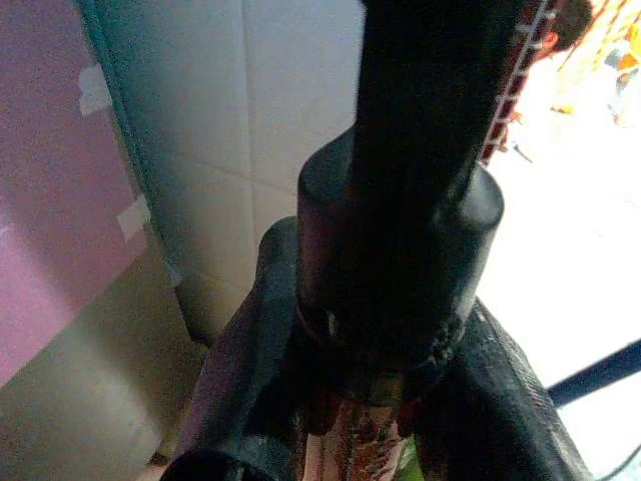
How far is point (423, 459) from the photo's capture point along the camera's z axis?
65mm

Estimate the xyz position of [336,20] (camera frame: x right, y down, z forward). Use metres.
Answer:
(0.010, -0.163, 0.304)

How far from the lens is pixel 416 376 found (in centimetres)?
6.0

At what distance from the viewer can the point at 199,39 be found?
1.191 feet

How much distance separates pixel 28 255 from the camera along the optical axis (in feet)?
1.025

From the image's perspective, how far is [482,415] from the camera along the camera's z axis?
0.187 ft

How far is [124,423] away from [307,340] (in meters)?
0.603

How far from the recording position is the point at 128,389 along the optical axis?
0.533 metres

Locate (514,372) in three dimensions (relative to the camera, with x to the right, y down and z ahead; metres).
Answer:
(0.028, 0.020, 0.060)

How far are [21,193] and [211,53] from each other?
0.193 metres

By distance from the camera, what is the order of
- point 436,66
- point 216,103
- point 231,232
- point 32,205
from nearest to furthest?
point 436,66 < point 32,205 < point 216,103 < point 231,232

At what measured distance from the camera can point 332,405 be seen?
68mm

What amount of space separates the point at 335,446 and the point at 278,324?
0.029m

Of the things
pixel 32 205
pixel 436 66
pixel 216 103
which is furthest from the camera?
pixel 216 103

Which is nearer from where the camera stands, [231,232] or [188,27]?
[188,27]

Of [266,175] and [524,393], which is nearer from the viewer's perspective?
[524,393]

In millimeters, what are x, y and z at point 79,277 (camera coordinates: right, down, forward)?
(-221, 34, 371)

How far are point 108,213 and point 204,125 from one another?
13.0 centimetres

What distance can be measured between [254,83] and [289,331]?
0.348m

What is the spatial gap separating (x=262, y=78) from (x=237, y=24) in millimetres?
46

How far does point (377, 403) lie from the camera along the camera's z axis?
62 mm

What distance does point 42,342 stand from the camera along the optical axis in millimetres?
353

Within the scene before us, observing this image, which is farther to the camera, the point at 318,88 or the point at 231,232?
the point at 231,232
